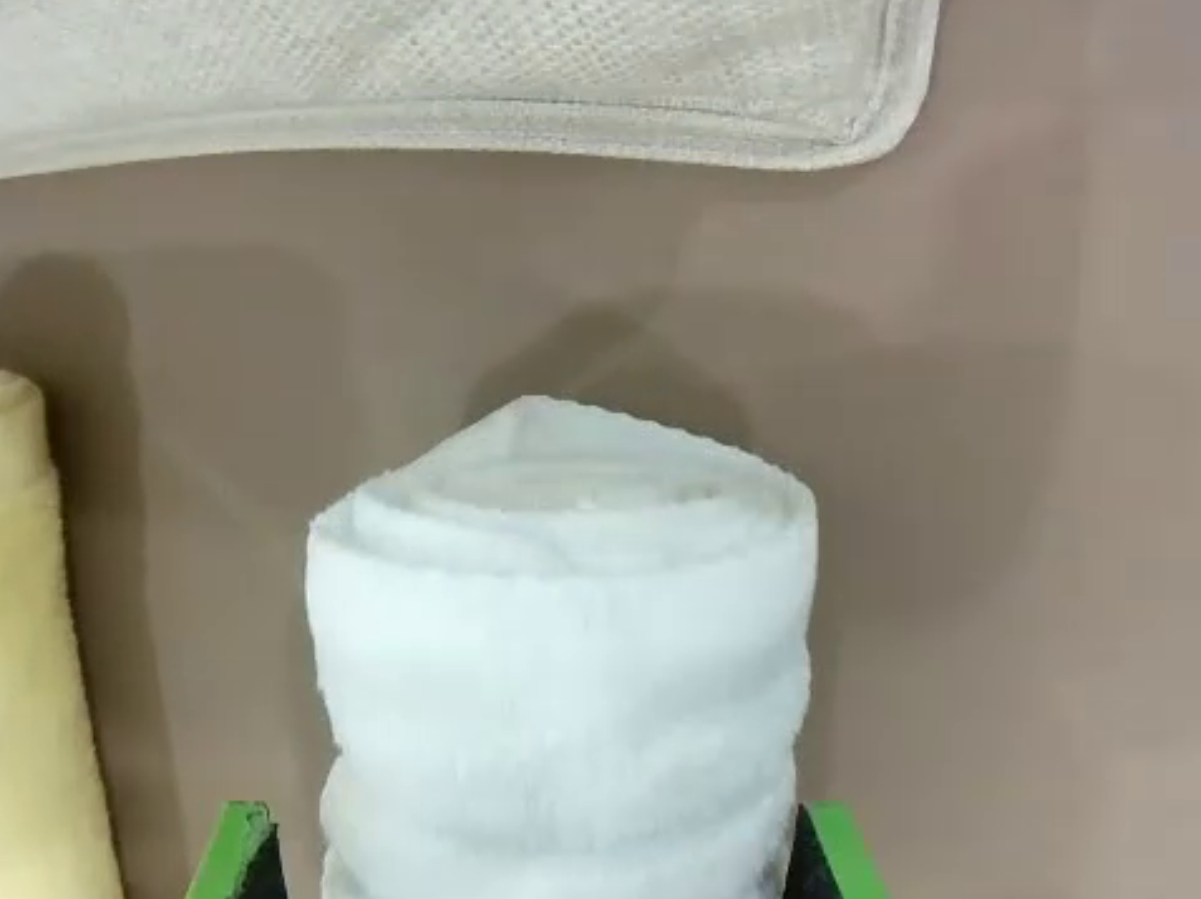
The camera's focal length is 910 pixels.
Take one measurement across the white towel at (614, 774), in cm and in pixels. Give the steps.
Physical size ≈ 7.3 cm
Edges: (328, 774), (794, 774)
Apparent size = 794 - 328 = 466 px
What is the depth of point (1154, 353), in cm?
14.2
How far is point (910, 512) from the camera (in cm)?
16.4
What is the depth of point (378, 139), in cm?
16.3
